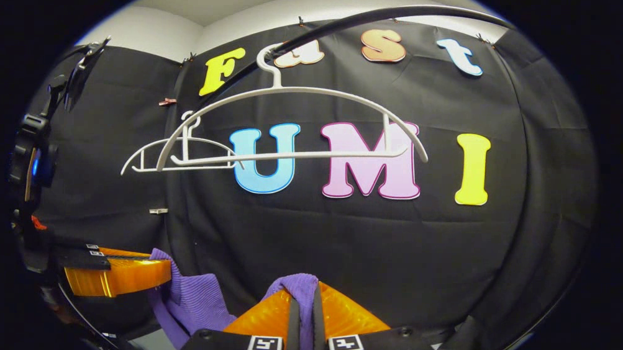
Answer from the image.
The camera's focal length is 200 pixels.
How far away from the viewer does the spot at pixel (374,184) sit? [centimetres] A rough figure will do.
The camera is 65 cm from the spot at pixel (374,184).
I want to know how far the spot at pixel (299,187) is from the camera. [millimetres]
I'd estimate 725 mm.
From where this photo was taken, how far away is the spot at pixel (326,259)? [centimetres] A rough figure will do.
Its depth is about 70 cm.
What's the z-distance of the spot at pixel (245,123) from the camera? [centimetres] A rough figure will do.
78 cm, roughly.
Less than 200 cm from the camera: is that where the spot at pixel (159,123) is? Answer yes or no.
yes
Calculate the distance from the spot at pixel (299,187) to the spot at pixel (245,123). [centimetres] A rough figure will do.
Looks like 38 cm.
